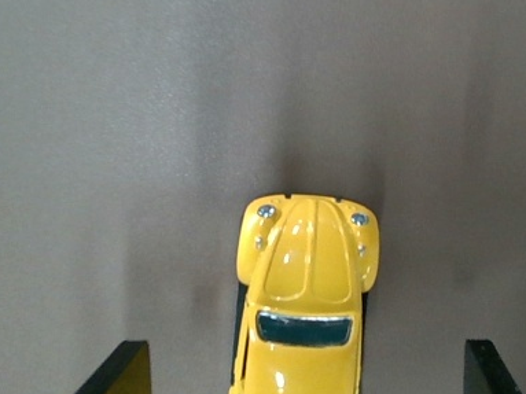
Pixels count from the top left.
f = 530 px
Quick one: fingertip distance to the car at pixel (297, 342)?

0.006 metres.

